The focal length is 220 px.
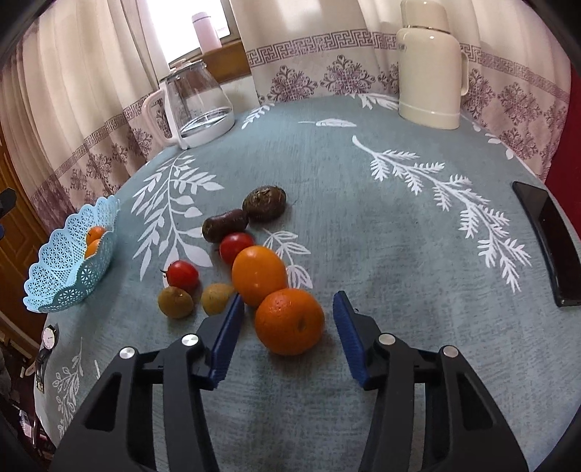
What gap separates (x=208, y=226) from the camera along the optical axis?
0.183 meters

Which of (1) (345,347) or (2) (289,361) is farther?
(2) (289,361)

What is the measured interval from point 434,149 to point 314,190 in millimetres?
185

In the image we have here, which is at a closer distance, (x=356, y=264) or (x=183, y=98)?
(x=356, y=264)

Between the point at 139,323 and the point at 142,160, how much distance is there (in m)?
0.794

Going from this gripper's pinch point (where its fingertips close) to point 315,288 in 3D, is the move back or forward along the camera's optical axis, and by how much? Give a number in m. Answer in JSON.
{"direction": "forward", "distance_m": 0.024}

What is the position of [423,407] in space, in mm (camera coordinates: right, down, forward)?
(73, 91, 78)

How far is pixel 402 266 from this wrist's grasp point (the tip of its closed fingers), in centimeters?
8.5

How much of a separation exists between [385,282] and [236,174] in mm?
230

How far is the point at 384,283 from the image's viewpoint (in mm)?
142

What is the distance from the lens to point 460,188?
18.1cm

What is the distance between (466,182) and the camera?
18.6 centimetres

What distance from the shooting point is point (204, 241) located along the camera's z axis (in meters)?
0.213

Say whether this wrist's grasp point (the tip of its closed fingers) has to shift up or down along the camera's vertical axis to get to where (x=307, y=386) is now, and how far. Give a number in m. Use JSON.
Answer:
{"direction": "down", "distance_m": 0.046}

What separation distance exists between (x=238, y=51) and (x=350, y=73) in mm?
321

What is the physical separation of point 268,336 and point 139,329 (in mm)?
130

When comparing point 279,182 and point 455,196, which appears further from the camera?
point 279,182

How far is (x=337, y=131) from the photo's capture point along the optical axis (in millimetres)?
309

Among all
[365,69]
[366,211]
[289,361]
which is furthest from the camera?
[365,69]

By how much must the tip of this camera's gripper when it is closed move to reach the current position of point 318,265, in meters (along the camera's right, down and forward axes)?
(0.021, -0.017, 0.035)

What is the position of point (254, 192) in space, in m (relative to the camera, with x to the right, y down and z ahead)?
(-0.034, -0.045, 0.213)

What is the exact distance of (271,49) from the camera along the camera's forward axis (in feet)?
1.373

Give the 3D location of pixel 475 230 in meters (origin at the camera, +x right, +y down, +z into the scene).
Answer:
(0.164, -0.008, 0.145)

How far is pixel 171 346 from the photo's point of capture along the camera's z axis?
2.68 inches

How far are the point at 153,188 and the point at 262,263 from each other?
312 mm

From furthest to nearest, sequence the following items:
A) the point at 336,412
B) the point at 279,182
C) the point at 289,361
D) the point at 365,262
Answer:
the point at 279,182, the point at 365,262, the point at 289,361, the point at 336,412

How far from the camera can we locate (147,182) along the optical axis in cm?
35.5
